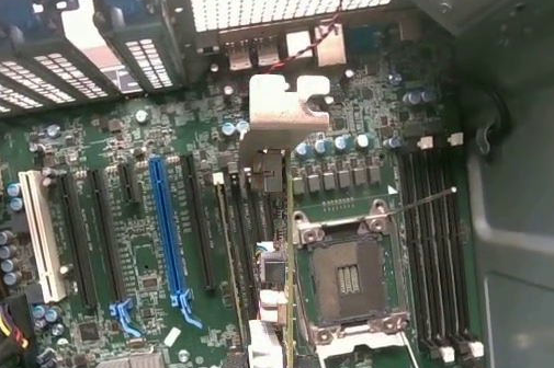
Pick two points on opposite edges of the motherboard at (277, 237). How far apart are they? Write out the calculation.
Actual size: about 31.5 cm
Endpoints: (4, 264), (469, 219)
Size in pixels = sqrt((469 - 4)^2 + (264 - 219)^2) = 467 px
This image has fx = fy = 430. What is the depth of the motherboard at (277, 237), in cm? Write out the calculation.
Distance = focal length * actual size / size in pixels = 430 * 31.5 / 467 = 29.0 cm
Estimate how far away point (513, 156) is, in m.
0.254
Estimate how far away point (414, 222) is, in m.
0.294
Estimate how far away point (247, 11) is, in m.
0.228
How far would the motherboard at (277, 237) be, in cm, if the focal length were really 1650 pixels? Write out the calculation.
Distance = focal length * actual size / size in pixels = 1650 * 31.5 / 467 = 111.3 cm
